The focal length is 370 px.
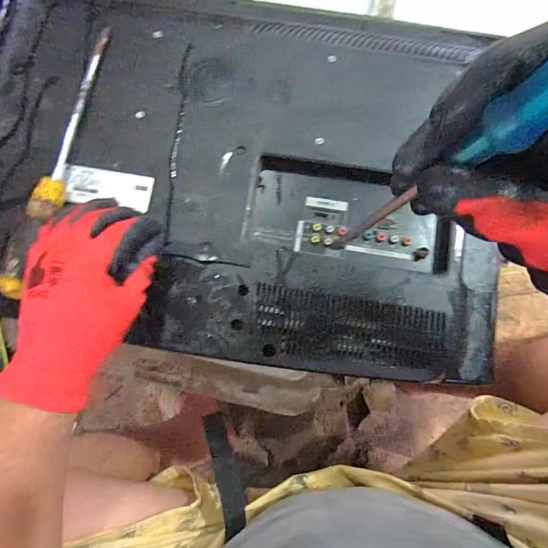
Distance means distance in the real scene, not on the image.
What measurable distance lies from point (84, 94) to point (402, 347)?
0.43 m

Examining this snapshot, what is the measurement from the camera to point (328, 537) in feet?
0.91

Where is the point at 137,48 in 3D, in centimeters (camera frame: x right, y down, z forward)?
(-15.4, -25.2, 41.1)

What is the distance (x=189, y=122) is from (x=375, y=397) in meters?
0.58

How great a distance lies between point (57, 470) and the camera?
0.26 m

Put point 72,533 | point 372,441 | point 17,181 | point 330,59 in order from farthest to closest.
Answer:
point 372,441
point 330,59
point 17,181
point 72,533

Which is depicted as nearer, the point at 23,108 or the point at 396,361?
the point at 396,361

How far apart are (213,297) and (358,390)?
0.45 m

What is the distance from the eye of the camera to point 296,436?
0.69m

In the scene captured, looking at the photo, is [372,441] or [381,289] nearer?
[381,289]

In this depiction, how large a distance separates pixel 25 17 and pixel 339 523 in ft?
2.04

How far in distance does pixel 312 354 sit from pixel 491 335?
0.642 feet

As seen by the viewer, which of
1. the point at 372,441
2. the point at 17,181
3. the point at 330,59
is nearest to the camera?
the point at 17,181

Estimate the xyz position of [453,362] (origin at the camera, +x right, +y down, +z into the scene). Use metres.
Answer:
(0.181, 0.090, 0.376)

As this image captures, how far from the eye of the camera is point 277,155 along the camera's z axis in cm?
40.3

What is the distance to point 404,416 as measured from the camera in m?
0.69

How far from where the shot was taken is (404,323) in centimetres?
37.0

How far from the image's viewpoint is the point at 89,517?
322 mm

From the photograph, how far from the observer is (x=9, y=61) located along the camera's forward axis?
1.372 feet

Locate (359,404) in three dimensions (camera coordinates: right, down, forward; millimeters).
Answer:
(162, 249, 699)

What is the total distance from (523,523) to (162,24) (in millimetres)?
616

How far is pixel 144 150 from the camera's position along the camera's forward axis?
398 millimetres

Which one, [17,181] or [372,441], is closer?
[17,181]
